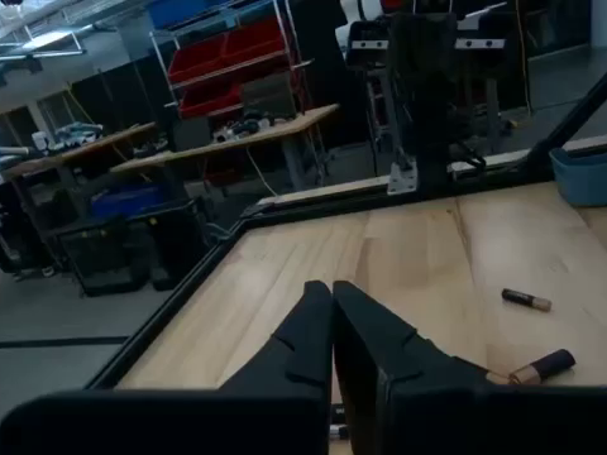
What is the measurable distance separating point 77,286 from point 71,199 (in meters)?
0.72

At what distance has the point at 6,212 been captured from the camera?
11.389 feet

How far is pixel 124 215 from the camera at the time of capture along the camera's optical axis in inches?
106.66

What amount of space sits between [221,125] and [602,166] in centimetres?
295.3

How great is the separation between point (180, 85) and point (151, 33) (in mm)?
595

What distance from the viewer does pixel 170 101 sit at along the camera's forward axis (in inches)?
162.91

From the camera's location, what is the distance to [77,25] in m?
4.53

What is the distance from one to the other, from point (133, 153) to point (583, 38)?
15.516 ft

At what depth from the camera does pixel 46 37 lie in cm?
457.6

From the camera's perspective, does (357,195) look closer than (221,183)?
Yes

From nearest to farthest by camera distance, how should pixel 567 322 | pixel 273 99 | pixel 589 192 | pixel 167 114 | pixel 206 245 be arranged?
pixel 567 322 → pixel 589 192 → pixel 206 245 → pixel 273 99 → pixel 167 114

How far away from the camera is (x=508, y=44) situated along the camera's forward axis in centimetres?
44.3

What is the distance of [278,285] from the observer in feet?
1.87

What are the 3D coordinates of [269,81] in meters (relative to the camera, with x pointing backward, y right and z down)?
(-3.230, -0.267, -1.153)

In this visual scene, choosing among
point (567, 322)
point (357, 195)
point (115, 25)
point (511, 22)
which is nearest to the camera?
point (567, 322)

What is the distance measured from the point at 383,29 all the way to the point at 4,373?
2696mm

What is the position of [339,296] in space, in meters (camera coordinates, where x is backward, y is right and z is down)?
(-0.095, 0.008, 0.016)

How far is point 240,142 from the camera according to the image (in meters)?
2.64

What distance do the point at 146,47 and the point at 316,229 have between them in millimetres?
4596

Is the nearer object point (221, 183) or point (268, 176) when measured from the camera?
point (268, 176)

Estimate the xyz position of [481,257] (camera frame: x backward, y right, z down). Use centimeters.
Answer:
(-49.9, 21.3, 3.6)

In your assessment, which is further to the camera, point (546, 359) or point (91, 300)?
point (91, 300)

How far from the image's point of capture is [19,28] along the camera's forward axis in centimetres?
452.8
